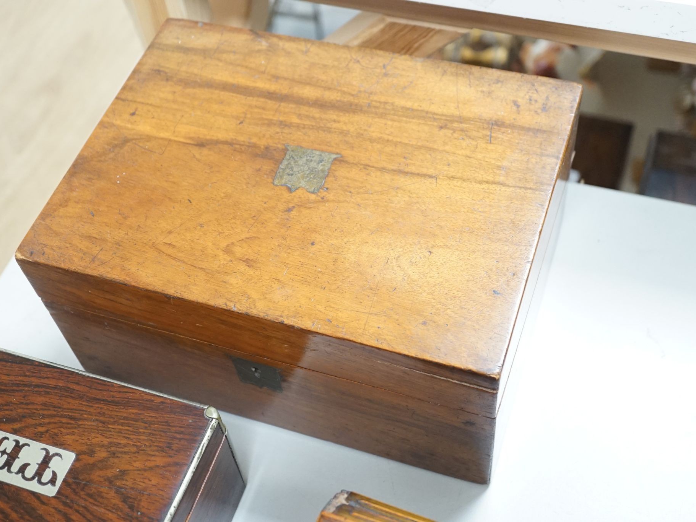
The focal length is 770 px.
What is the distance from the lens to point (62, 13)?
163 cm

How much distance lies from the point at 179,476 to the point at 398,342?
222 millimetres

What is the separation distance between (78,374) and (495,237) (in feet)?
1.37

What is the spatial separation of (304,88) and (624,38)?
390 millimetres

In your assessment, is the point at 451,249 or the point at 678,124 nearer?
the point at 451,249

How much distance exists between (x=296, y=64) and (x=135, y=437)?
45 cm

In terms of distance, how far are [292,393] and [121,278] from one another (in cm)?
21

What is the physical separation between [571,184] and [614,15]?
255 millimetres

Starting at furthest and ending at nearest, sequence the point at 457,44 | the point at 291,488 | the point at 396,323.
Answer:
1. the point at 457,44
2. the point at 291,488
3. the point at 396,323

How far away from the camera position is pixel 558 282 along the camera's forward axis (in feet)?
3.20

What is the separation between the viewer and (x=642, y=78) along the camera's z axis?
6.24 feet

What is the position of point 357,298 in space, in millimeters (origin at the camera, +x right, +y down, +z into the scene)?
(9, 34, 704)

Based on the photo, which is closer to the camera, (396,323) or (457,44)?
(396,323)

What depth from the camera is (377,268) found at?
723mm

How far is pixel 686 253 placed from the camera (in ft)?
3.21

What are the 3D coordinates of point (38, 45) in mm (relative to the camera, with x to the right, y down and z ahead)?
(-633, -440, 1569)

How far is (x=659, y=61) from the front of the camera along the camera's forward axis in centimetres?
190

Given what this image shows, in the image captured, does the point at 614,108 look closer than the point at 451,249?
No

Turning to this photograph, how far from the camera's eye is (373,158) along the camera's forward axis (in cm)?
80

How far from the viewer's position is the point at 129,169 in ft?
2.69

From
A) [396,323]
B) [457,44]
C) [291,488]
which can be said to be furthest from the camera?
[457,44]

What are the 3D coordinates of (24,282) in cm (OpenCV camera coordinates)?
(-43, 3, 103)

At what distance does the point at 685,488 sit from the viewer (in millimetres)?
813
